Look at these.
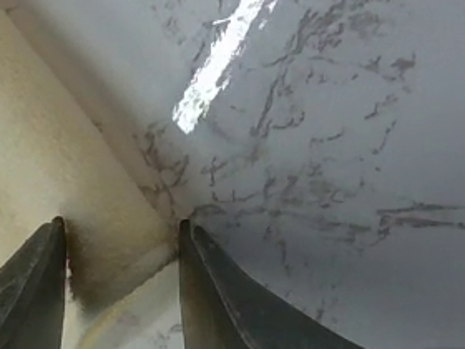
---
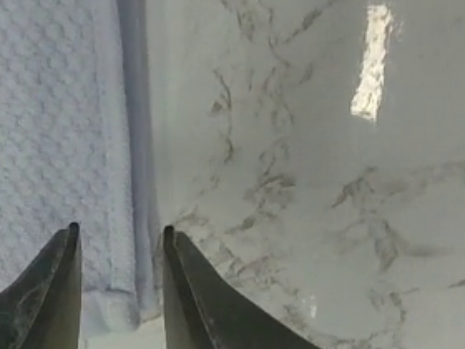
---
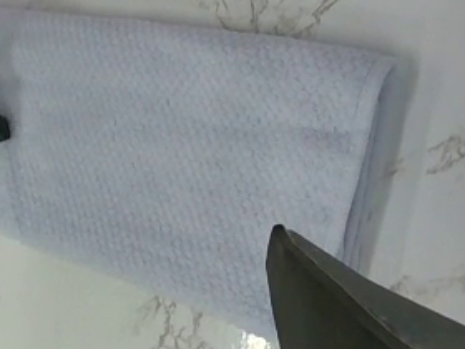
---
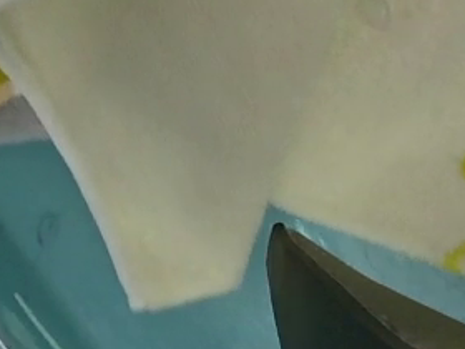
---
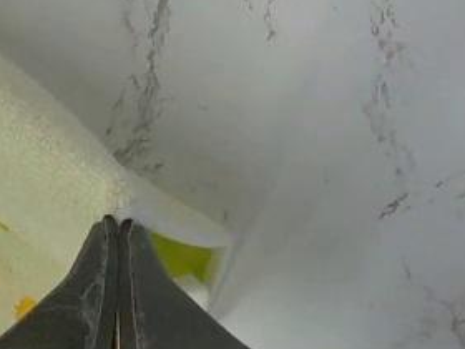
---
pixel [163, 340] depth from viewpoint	0.09 meters
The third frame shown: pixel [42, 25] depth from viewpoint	0.36 meters
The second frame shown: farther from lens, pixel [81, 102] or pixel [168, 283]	pixel [81, 102]
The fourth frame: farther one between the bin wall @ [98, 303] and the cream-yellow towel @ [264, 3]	the bin wall
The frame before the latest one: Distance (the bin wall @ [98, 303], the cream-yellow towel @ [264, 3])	0.11 meters
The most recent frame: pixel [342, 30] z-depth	0.27 meters
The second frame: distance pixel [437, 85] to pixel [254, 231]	0.06 meters
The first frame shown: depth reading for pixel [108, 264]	0.15 meters
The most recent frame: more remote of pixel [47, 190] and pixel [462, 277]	pixel [462, 277]
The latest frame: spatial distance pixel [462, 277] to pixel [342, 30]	0.11 meters
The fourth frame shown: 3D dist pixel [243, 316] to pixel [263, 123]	0.07 meters
